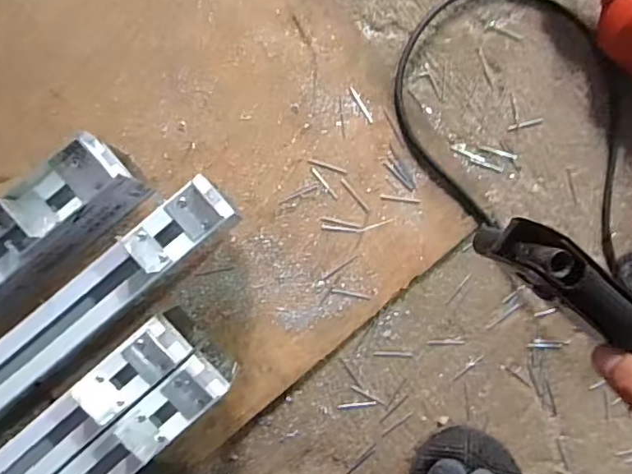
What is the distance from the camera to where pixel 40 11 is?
46.8cm

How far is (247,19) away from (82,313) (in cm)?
26.9

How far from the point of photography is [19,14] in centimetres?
46.8

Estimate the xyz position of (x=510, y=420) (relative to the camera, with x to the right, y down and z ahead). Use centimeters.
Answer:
(18.3, 17.2, 49.5)

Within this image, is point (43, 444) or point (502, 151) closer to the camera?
point (43, 444)

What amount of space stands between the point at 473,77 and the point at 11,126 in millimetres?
389

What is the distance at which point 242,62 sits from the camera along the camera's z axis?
478 millimetres

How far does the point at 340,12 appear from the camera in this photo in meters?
0.48

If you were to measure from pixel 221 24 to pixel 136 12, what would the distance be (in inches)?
2.66

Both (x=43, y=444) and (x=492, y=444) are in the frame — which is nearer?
(x=43, y=444)

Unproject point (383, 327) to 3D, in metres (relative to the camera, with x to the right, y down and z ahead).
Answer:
(0.062, 0.082, 0.490)

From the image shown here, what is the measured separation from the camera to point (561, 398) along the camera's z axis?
49.5cm

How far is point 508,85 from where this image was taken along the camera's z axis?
0.50 meters

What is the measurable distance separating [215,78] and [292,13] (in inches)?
3.30

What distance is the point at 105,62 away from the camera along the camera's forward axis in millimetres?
473

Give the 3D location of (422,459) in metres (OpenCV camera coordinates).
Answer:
(0.095, 0.198, 0.471)

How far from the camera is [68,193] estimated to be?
379mm

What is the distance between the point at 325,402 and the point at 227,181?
0.21m

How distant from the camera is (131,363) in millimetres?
371

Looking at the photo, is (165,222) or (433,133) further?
(433,133)

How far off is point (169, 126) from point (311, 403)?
0.27 m
